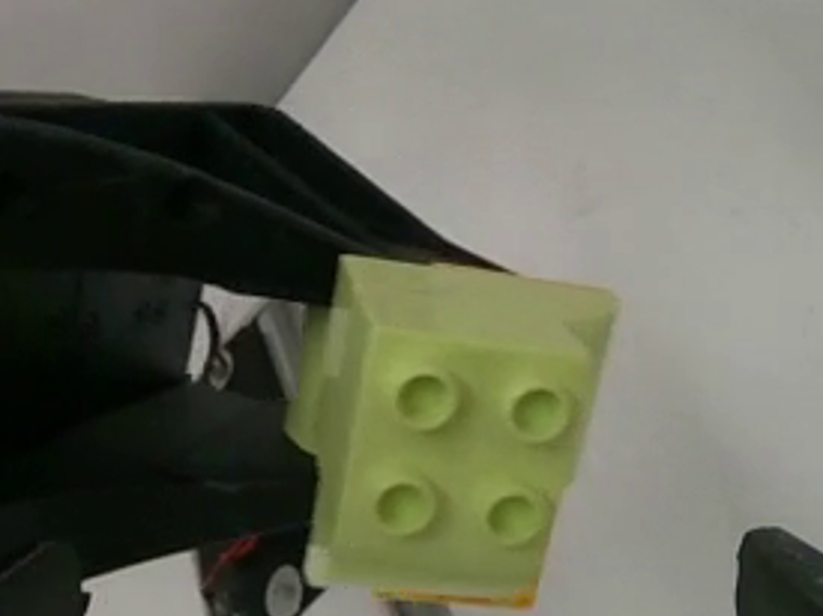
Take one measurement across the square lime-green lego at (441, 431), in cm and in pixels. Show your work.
True size ~ 4.9 cm
Endpoints: (416, 590), (467, 271)
Size in pixels = sqrt((467 - 416)**2 + (590 - 271)**2) = 323 px
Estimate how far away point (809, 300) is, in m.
0.457
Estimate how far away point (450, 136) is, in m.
0.645
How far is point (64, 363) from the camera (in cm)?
21.9
